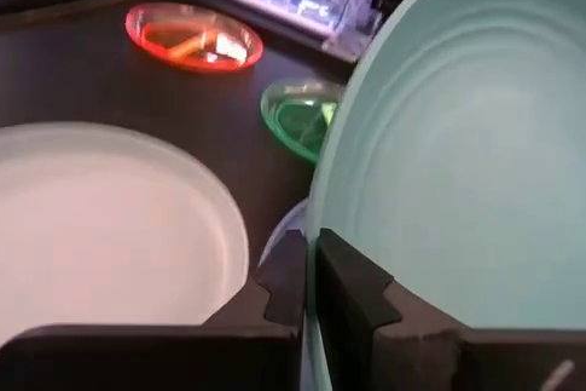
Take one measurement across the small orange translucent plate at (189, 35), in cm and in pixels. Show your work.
Actual size ≈ 16.0 cm
Edge pixels: (125, 21), (261, 55)
Apparent size = √((261 - 125)² + (55 - 21)²) = 140 px
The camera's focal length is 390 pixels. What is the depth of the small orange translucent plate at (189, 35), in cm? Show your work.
Distance = focal length × actual size / apparent size = 390 × 16.0 / 140 = 44.6 cm
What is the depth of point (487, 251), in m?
0.14
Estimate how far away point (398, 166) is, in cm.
13.5
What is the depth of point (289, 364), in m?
0.04
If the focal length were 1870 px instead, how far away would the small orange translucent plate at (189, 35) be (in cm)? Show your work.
Distance = focal length × actual size / apparent size = 1870 × 16.0 / 140 = 213.7 cm
